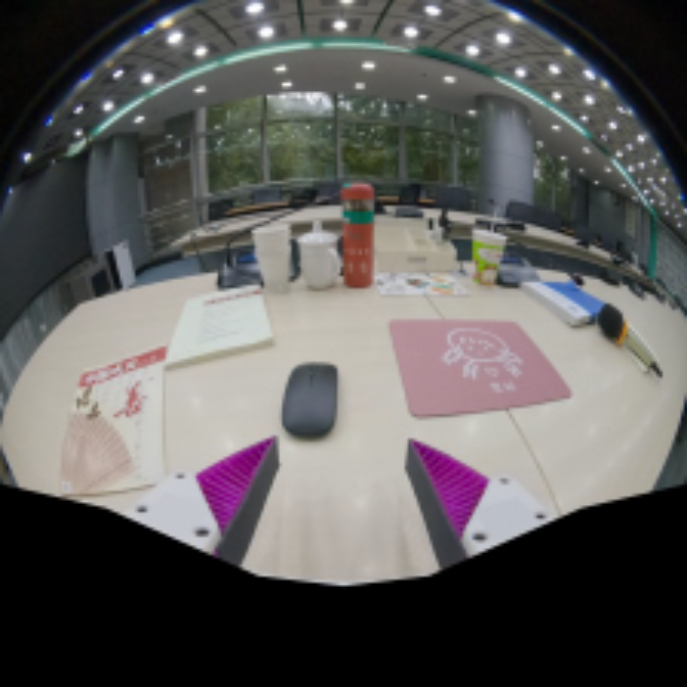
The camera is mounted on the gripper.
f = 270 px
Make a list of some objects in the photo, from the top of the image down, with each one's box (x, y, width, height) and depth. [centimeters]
- red bottle: [340, 184, 34, 104], 47.3 cm
- white ceramic mug: [297, 221, 43, 67], 52.9 cm
- white paper cup: [472, 227, 34, 58], 52.1 cm
- white paper cup: [255, 245, 36, 49], 52.5 cm
- colorful sticker sheet: [374, 273, 95, 21], 59.3 cm
- white notebook: [166, 285, 107, 83], 44.0 cm
- pink mouse pad: [390, 319, 180, 98], 34.4 cm
- black computer mouse: [282, 362, 55, 77], 28.3 cm

